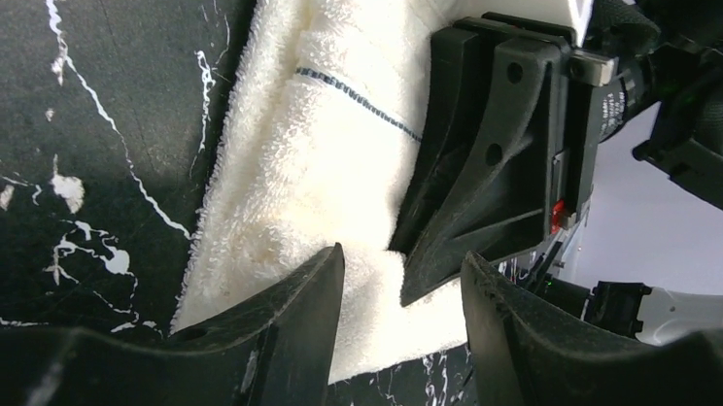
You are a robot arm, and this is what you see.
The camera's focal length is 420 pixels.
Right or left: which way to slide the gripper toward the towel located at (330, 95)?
Left.
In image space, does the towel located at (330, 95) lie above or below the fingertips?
Above.
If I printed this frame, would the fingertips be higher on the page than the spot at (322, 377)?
Yes.
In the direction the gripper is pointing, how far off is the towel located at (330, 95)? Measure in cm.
3.5 cm.
